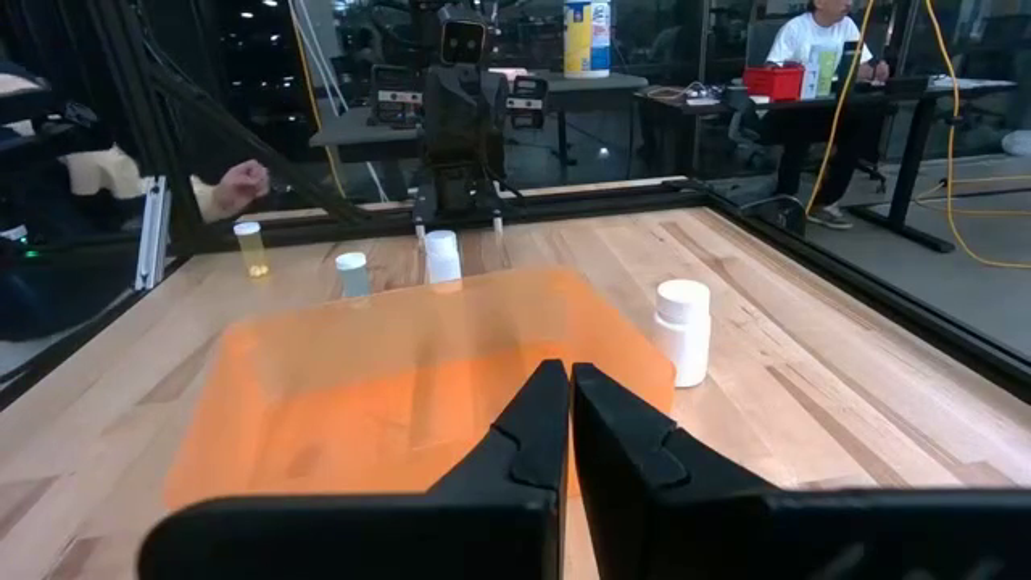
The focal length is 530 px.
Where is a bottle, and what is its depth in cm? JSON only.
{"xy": [682, 303], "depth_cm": 35.2}
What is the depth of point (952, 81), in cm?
282.3
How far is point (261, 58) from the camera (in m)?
3.152
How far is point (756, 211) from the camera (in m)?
0.667
